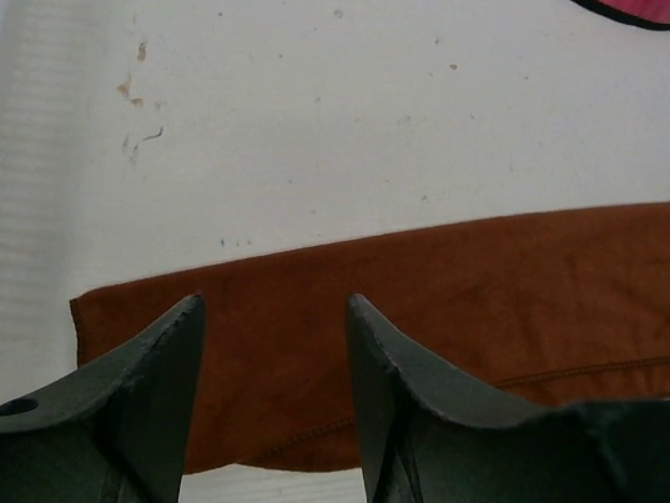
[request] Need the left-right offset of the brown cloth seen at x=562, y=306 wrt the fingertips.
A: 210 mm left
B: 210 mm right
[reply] B
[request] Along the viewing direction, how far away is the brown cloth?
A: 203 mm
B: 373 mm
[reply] B
